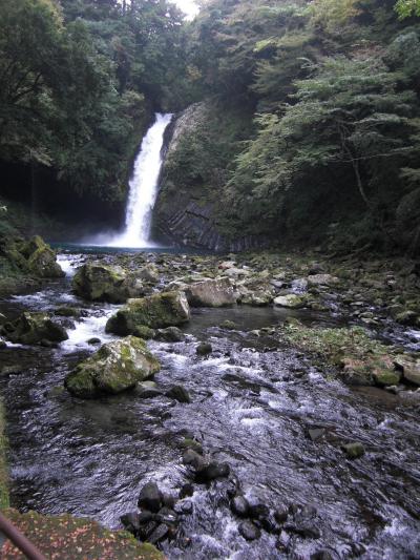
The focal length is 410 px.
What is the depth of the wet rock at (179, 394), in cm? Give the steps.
Opposite edges: (166, 391), (190, 401)
Physical size: about 29.8 cm
Apparent size = sqrt((190 - 166)^2 + (401 - 391)^2) = 26 px
Distance = focal length * physical size / apparent size = 410 * 29.8 / 26 = 469.9 cm
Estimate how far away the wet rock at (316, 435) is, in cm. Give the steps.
Opposite edges: (307, 434), (324, 434)
Physical size: about 16.7 cm
Apparent size = 324 - 307 = 17 px
Distance = focal length * physical size / apparent size = 410 * 16.7 / 17 = 402.8 cm
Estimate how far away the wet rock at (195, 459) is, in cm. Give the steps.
Opposite edges: (184, 452), (206, 465)
Physical size: about 21.3 cm
Apparent size = sqrt((206 - 184)^2 + (465 - 452)^2) = 26 px
Distance = focal length * physical size / apparent size = 410 * 21.3 / 26 = 335.9 cm
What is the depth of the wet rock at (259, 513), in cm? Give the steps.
Opposite edges: (247, 511), (269, 511)
Physical size: about 16.0 cm
Apparent size = 269 - 247 = 22 px
Distance = focal length * physical size / apparent size = 410 * 16.0 / 22 = 298.2 cm
